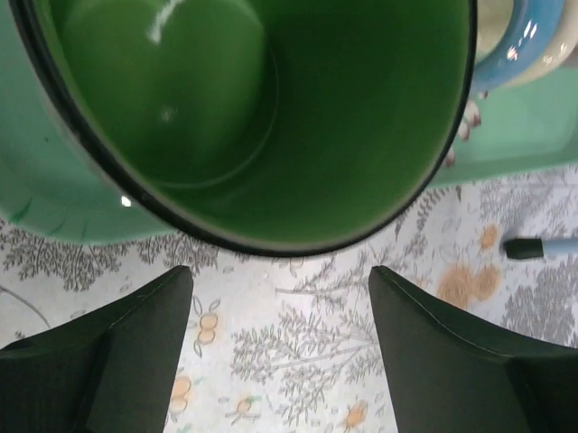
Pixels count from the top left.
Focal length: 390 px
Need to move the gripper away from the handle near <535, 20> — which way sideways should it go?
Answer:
left
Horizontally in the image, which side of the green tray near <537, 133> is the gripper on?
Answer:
left
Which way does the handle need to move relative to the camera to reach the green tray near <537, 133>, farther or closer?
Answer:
farther
